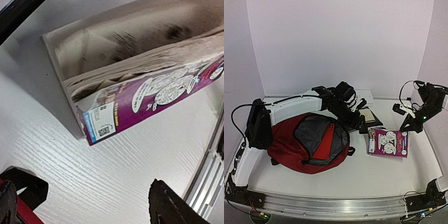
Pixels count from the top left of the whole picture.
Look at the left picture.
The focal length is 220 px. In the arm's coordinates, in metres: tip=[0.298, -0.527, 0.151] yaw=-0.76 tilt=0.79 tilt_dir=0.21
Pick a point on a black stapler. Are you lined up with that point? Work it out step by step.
Black stapler: pixel (5, 5)
Where the gripper would land, going straight down: (21, 151)
Offset right in the image ≈ -0.030 m
Offset up in the image ≈ 0.149 m
Image right, in the arm's axes = (cos(yaw), sin(yaw)) = (cos(-0.76), sin(-0.76)) = (0.725, -0.689)
Image up, in the arm's axes = (-sin(yaw), cos(yaw)) = (0.689, 0.725)
Move = offset right × image right + offset up × image up = -0.030 × (0.725, -0.689) + 0.149 × (0.689, 0.725) = (0.081, 0.129) m
Goal = tip + move = (0.298, -0.527) + (0.081, 0.129) = (0.379, -0.398) m
Distance to move = √(0.081² + 0.129²) = 0.152 m
Lined up (within 0.02 m)? 0.152 ≥ 0.02, so no
